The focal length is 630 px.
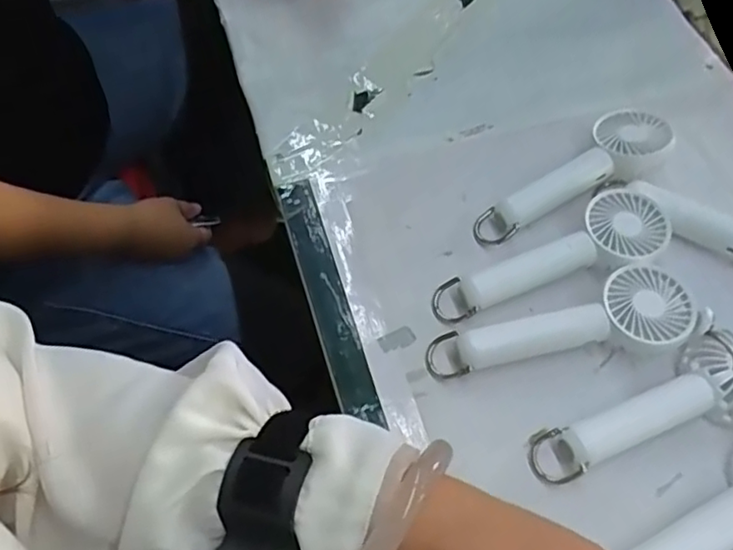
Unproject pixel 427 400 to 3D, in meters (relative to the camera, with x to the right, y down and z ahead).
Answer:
(0.038, 0.077, 0.390)

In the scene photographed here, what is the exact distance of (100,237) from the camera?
1.919 feet

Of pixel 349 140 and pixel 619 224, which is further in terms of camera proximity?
pixel 349 140

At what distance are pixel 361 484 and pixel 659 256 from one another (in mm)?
277

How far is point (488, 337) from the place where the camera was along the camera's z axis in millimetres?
391

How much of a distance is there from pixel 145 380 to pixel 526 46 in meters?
0.443

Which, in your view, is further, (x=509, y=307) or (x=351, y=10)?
(x=351, y=10)

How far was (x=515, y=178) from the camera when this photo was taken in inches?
19.16

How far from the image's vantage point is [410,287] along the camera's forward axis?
42.9cm

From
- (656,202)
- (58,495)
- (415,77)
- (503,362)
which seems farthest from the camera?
(415,77)

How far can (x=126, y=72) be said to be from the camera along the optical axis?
83.5 cm

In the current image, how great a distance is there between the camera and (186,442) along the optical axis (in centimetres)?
27.4

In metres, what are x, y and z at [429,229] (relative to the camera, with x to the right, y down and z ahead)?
(0.046, -0.033, 0.458)

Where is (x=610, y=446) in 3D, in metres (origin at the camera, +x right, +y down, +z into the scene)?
(0.141, 0.099, 0.365)

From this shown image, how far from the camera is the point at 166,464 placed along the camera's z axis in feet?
0.890

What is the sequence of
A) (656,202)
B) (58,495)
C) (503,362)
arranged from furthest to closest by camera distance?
(656,202) → (503,362) → (58,495)

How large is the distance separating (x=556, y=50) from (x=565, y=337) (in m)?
0.295

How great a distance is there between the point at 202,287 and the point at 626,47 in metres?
0.484

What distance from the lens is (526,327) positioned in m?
0.395

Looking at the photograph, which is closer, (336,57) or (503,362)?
(503,362)

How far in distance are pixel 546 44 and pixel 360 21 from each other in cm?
16.9

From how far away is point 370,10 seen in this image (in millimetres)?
580

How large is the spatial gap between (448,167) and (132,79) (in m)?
0.548
